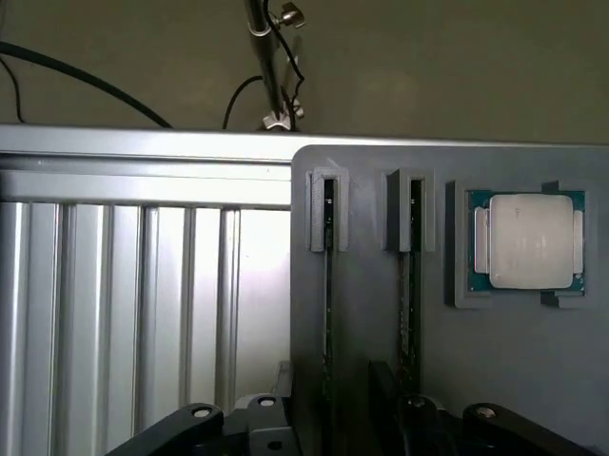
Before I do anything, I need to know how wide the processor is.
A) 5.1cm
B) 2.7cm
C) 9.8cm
A
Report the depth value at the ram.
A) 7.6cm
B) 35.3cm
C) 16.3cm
C
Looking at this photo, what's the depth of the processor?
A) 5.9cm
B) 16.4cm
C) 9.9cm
B
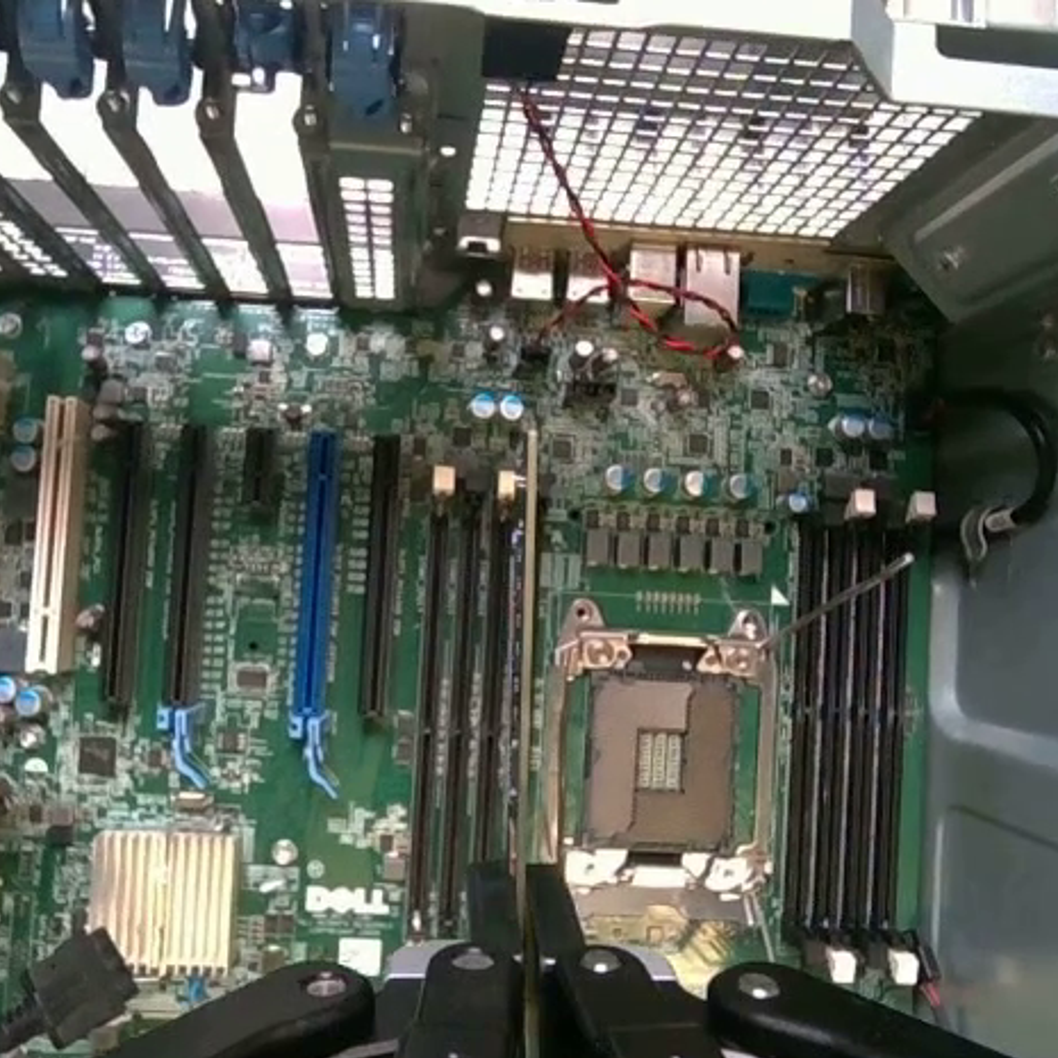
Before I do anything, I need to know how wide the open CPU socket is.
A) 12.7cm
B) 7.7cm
B
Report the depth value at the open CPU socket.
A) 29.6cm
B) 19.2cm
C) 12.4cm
A
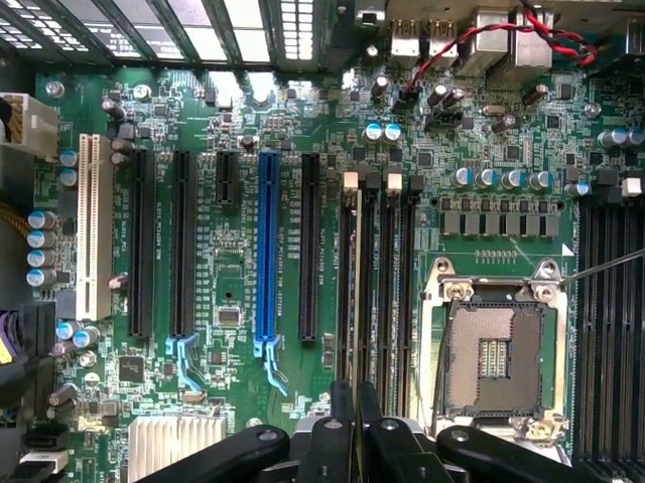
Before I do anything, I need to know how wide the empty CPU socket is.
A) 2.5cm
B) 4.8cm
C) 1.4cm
B
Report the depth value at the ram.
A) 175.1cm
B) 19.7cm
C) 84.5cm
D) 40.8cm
B
